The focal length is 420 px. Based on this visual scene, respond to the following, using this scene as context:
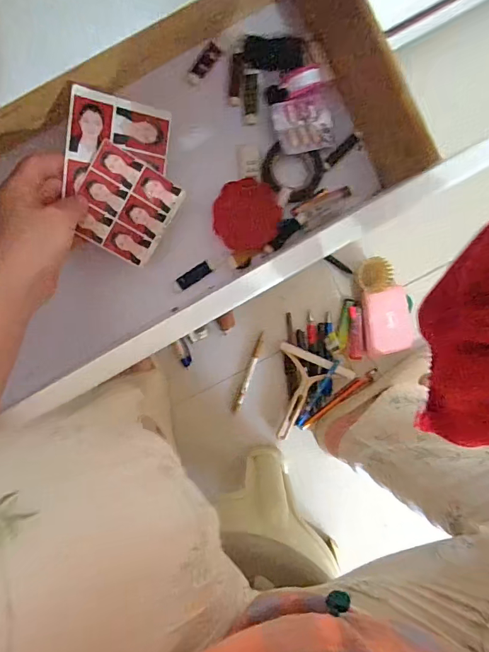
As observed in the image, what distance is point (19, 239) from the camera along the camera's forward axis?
31.3cm

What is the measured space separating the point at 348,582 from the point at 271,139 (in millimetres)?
447

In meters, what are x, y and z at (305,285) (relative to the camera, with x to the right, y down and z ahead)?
(0.094, -0.062, 0.646)

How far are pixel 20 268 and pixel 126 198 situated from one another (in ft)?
0.417

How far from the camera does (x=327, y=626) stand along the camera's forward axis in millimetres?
242

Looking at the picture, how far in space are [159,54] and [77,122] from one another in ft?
0.404

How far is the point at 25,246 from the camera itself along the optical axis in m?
0.313

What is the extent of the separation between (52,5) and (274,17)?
215mm

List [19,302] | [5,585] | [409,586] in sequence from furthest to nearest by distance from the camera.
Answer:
1. [409,586]
2. [19,302]
3. [5,585]

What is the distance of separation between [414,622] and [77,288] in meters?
0.565

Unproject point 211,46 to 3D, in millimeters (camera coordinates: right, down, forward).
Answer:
(-34, -286, 433)

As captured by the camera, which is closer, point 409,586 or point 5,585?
point 5,585

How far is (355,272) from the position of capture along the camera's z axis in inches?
24.63

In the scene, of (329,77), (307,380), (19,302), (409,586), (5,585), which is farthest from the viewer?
(307,380)

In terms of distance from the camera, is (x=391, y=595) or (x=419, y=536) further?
(x=419, y=536)

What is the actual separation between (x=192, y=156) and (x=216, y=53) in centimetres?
10.5

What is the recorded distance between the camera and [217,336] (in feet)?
2.100

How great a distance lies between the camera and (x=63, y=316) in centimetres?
63.3

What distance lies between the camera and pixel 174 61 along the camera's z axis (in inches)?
16.92

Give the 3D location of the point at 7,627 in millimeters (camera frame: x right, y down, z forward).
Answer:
(-84, 108, 150)

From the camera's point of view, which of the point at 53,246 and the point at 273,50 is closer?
the point at 53,246

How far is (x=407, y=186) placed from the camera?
336 mm

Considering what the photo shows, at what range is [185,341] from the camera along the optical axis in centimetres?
64.0
